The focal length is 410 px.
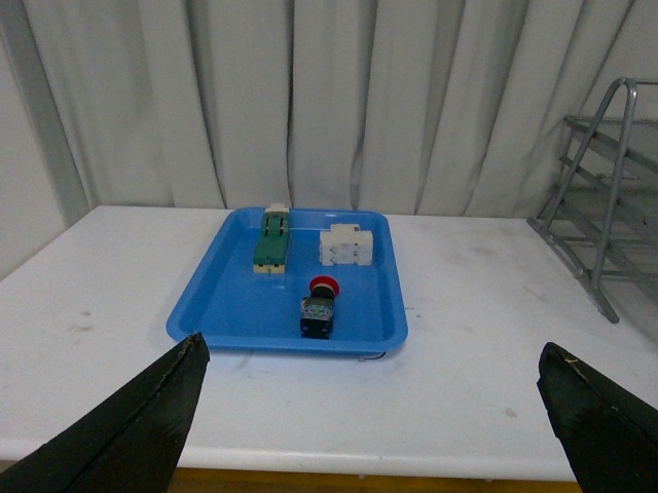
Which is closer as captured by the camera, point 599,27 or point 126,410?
point 126,410

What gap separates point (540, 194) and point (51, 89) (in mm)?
813

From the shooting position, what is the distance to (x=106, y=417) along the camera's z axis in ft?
0.229

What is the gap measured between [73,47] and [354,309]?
0.559m

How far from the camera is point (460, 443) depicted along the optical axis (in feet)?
1.187

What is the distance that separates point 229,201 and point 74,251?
0.836 ft

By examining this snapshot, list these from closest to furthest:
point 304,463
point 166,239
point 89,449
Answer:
point 89,449, point 304,463, point 166,239

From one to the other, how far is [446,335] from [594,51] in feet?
1.503

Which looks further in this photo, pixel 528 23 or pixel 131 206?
pixel 131 206

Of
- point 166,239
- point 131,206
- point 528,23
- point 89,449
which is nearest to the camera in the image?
point 89,449

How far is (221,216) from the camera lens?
2.392 feet

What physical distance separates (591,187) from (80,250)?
79.2 cm

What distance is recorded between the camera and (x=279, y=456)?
13.79 inches

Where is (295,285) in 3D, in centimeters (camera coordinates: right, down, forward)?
(-4.5, 4.4, 55.9)

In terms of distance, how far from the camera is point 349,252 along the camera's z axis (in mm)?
590

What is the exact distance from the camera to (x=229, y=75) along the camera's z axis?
60.5 cm

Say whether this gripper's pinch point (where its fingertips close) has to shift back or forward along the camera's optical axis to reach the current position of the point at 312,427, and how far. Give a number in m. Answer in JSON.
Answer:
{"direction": "forward", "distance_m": 0.271}

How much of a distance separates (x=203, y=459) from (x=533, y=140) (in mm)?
631

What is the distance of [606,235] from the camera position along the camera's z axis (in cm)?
51.6

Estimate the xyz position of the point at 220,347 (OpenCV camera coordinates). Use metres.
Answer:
(-0.114, 0.100, 0.433)

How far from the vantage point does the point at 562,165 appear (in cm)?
67.1

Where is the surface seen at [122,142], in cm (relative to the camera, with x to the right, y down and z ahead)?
(-34.4, -18.5, 68.0)

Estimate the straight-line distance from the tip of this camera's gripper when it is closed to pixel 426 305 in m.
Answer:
0.446

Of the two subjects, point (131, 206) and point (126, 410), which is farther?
point (131, 206)

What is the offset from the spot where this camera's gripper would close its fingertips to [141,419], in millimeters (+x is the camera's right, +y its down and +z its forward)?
(-42, 8, -30)

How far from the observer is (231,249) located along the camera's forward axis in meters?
0.624

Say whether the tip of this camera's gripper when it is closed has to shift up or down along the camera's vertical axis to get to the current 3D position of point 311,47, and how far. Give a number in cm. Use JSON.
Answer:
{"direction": "up", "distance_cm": 31.2}
